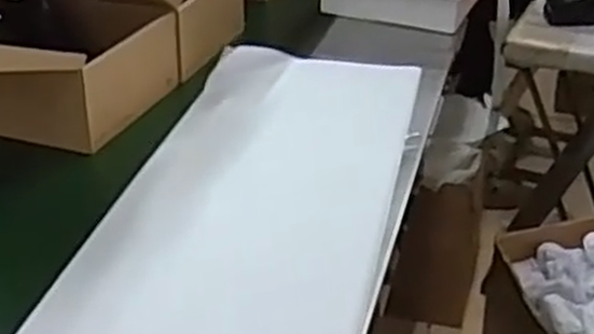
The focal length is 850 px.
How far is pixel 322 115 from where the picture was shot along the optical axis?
1208mm

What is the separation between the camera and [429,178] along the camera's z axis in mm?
1755

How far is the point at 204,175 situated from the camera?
108.7 centimetres

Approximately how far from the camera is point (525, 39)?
5.509 feet

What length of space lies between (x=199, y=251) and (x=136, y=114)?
1.270 ft

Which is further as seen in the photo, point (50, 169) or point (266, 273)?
point (50, 169)

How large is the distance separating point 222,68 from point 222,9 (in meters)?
0.145

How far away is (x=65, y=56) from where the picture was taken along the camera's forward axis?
107.2 cm

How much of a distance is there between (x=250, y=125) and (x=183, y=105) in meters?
0.141

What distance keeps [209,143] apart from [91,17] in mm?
347

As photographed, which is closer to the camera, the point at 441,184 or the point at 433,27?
the point at 433,27

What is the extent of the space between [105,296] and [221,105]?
0.468 m

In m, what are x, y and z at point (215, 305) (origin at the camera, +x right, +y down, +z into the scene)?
(-0.080, 0.135, 0.848)

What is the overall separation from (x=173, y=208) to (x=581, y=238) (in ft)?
2.270

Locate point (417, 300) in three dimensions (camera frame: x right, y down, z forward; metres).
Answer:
(0.252, 0.276, 1.792)

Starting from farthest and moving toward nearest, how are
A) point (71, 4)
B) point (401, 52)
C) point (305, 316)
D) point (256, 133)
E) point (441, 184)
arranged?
point (441, 184), point (401, 52), point (71, 4), point (256, 133), point (305, 316)

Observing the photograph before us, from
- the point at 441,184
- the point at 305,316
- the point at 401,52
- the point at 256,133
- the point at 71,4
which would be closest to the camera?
the point at 305,316

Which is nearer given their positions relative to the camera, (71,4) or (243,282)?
(243,282)

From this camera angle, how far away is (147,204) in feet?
3.377

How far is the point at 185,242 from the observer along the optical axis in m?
0.942

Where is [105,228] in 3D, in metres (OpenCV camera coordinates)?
(-0.219, 0.070, 0.988)

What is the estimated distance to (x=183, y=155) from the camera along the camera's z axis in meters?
1.139

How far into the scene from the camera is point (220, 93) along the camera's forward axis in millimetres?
1289
